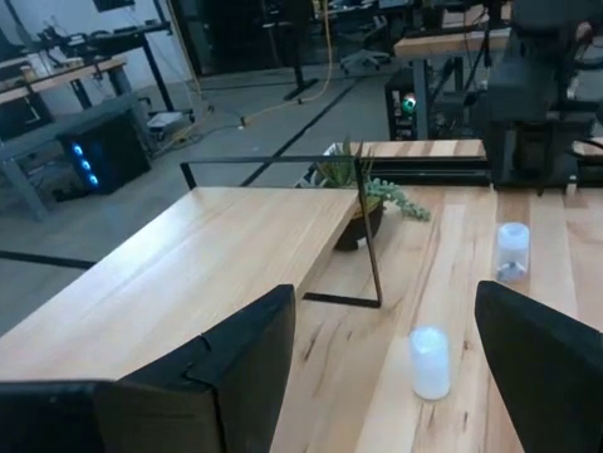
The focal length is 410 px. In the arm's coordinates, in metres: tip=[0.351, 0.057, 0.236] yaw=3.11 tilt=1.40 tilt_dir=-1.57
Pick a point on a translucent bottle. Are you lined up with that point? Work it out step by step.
Translucent bottle: at (514, 232)
Where the gripper would land, going straight down: below the image
Gap right in the image ~ 0.148 m
Gap up in the image ~ 0.299 m
Image right, in the arm's axes = (cos(yaw), sin(yaw)) = (cos(3.11), sin(3.11)) = (-1.000, 0.032)
Image up, in the arm's axes = (-sin(yaw), cos(yaw)) = (-0.032, -1.000)
Move = gap right * image right + gap up * image up = 0.148 * (-1.000, 0.032) + 0.299 * (-0.032, -1.000) = (-0.158, -0.294) m
New position = tip + move = (0.351, 0.057) + (-0.158, -0.294) = (0.193, -0.237) m
Length of the move = sqrt((-0.158)**2 + (-0.294)**2) = 0.334 m
Lined up (within 0.02 m)? 0.334 >= 0.02, so no
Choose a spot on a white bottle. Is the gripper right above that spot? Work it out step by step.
White bottle: at (427, 339)
Where the gripper would land, going straight down: below the image
Gap right in the image ~ 0.030 m
Gap up in the image ~ 0.161 m
Image right, in the arm's axes = (cos(yaw), sin(yaw)) = (cos(3.11), sin(3.11)) = (-1.000, 0.032)
Image up, in the arm's axes = (-sin(yaw), cos(yaw)) = (-0.032, -1.000)
Move = gap right * image right + gap up * image up = 0.030 * (-1.000, 0.032) + 0.161 * (-0.032, -1.000) = (-0.035, -0.160) m
New position = tip + move = (0.351, 0.057) + (-0.035, -0.160) = (0.316, -0.103) m
Length of the move = sqrt((-0.035)**2 + (-0.160)**2) = 0.164 m
Lined up (within 0.02 m)? 0.164 >= 0.02, so no
